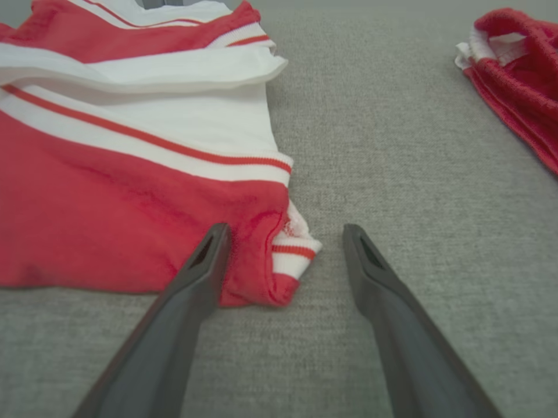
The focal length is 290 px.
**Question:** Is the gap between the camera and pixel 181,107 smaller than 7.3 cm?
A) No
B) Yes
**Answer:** A

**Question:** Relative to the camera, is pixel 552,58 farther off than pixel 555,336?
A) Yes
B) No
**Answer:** A

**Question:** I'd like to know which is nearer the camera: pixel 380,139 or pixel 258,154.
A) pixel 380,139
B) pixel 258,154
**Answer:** B

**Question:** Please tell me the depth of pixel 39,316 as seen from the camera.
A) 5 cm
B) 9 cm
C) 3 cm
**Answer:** B

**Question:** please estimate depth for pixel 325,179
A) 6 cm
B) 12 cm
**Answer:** B

